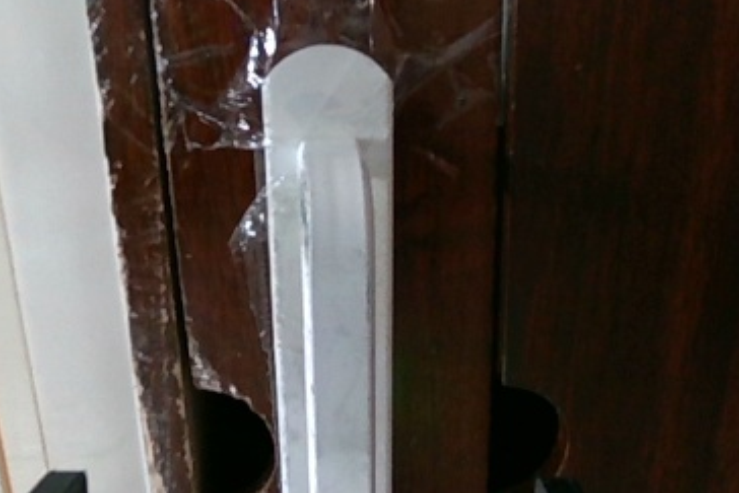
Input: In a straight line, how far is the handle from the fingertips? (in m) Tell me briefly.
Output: Close to 0.014 m.
